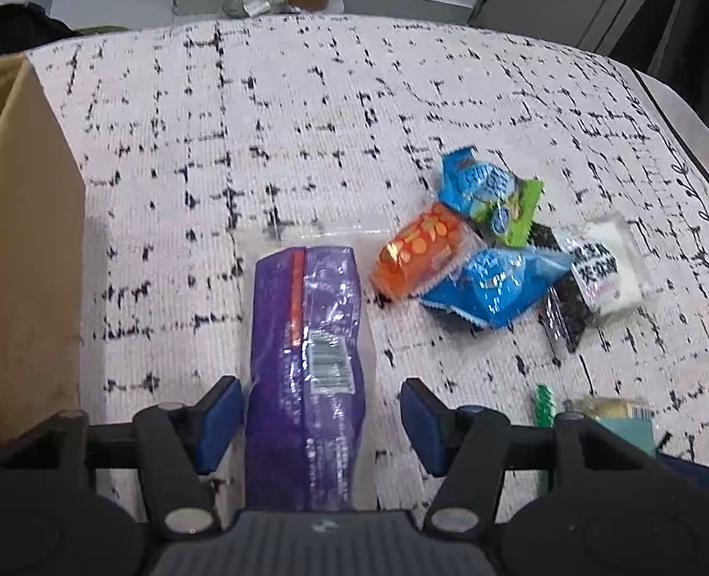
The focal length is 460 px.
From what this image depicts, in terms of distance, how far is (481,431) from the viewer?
3.60 inches

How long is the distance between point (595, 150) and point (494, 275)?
18.0cm

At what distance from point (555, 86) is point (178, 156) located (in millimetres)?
281

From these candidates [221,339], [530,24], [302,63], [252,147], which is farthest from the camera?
[530,24]

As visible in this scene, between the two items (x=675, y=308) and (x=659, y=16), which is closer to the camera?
(x=675, y=308)

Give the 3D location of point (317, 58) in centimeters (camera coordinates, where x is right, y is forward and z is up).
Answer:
(-2.2, 26.4, 14.7)

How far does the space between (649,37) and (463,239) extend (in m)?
0.506

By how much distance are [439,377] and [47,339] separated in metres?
0.150

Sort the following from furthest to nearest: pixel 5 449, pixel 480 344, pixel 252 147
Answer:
1. pixel 252 147
2. pixel 480 344
3. pixel 5 449

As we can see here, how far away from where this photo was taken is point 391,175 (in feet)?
0.761

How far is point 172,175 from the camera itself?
0.211 m

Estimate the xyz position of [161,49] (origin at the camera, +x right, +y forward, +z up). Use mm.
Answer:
(-123, 247, 156)

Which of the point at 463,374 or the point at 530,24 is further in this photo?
the point at 530,24

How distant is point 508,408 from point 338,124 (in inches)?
6.77

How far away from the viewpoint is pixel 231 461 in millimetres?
153

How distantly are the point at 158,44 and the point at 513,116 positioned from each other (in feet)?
0.779

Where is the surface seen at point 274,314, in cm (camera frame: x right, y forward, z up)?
(-2.7, 14.9, -0.9)

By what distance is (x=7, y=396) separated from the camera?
89 mm

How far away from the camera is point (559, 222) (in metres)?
0.243

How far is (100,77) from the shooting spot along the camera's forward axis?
23.0 cm

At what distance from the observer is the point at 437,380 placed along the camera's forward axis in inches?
7.33

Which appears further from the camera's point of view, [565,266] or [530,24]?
[530,24]

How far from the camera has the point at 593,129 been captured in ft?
0.967
